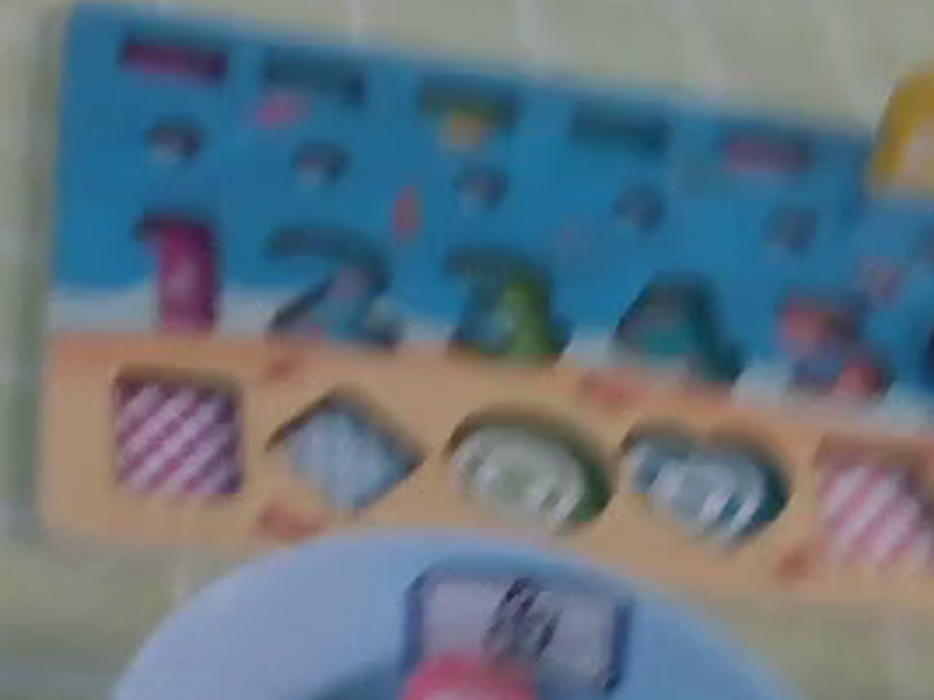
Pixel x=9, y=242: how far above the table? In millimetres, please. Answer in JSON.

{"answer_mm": 0}

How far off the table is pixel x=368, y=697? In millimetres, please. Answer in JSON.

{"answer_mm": 15}

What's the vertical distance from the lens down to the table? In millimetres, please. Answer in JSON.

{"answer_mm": 298}

